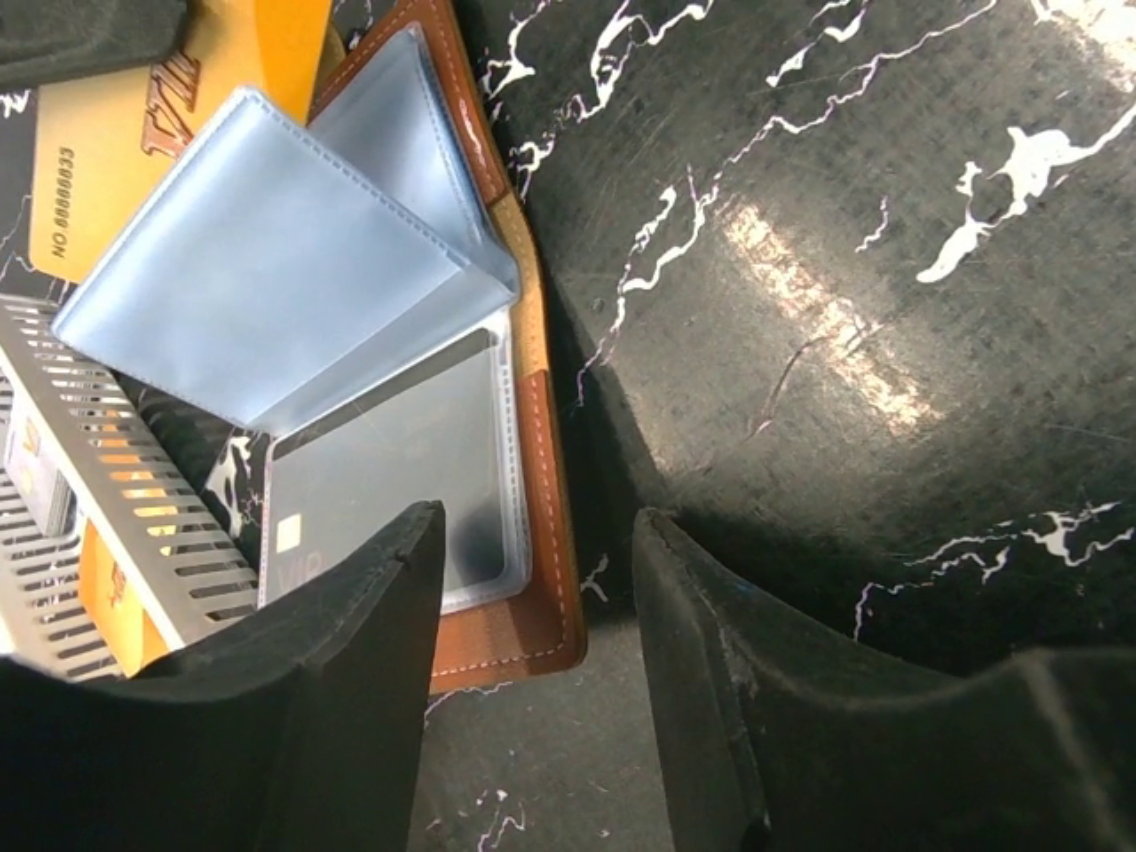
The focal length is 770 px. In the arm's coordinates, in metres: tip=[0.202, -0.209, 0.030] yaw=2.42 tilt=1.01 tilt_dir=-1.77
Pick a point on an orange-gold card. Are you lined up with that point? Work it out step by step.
Orange-gold card: pixel (119, 119)
Spot straight below the gripper: (534, 524)
Offset right in the image ≈ -0.078 m
Offset up in the image ≈ 0.082 m
Image right, in the arm's axes = (cos(yaw), sin(yaw)) = (cos(2.42), sin(2.42)) = (-0.751, 0.661)
Image up, in the arm's axes = (-sin(yaw), cos(yaw)) = (-0.661, -0.751)
Move = offset right * image right + offset up * image up = -0.078 * (-0.751, 0.661) + 0.082 * (-0.661, -0.751) = (0.004, -0.113) m
Goal = tip + move = (0.202, -0.209) + (0.004, -0.113) = (0.206, -0.322) m
Length of the move = sqrt(0.004^2 + (-0.113)^2) = 0.113 m
Lined up (within 0.02 m)? 0.113 >= 0.02, so no
